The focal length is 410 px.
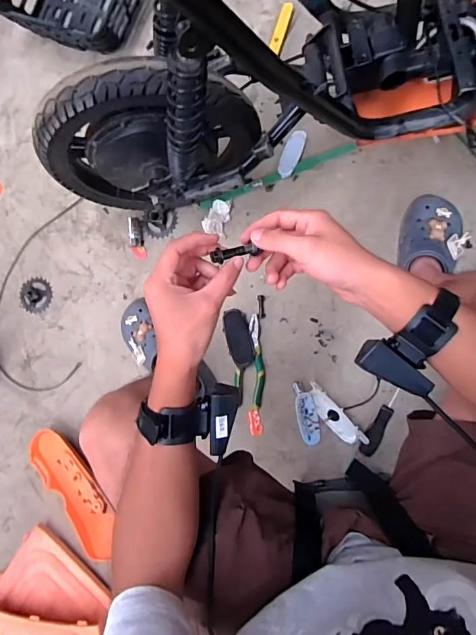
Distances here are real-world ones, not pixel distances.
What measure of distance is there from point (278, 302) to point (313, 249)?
52.1 centimetres

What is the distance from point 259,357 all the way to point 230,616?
501mm

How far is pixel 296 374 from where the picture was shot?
0.877 m

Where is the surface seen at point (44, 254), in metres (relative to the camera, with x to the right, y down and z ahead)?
(-0.472, -0.154, 1.007)

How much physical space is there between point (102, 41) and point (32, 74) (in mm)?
227

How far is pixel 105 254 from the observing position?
98.2cm

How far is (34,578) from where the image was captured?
905 millimetres

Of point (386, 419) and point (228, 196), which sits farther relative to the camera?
point (228, 196)

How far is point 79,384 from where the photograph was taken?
3.138 feet

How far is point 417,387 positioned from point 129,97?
1.737 ft

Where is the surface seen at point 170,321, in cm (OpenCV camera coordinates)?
(-6.4, 0.3, 38.7)

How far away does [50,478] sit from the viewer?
0.935 m

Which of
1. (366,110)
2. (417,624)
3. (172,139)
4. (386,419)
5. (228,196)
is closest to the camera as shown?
(417,624)

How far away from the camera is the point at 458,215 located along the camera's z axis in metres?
0.814

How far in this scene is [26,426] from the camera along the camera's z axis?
97.1 cm

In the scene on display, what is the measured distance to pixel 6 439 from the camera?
97.7cm

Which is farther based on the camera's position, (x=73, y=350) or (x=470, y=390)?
(x=73, y=350)

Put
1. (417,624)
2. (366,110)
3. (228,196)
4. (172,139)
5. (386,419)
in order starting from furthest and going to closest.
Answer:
(228,196) → (386,419) → (366,110) → (172,139) → (417,624)

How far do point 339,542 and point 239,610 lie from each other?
0.442 feet

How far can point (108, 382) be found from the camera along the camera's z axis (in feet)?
3.119

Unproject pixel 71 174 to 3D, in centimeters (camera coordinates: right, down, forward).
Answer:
(-30.1, -25.8, 74.7)

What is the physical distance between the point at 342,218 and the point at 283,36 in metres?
0.438

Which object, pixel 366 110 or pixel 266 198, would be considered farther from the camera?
pixel 266 198
